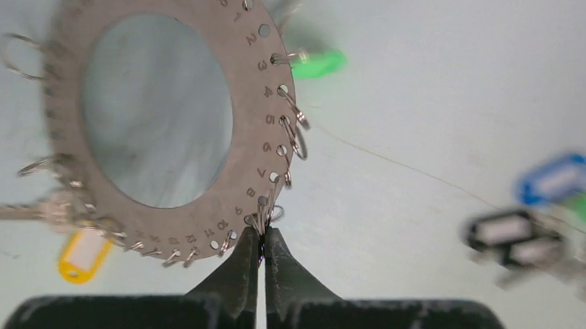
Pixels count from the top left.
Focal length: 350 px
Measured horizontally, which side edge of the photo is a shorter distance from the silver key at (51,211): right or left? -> left
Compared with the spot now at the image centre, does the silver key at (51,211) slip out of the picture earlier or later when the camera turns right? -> earlier
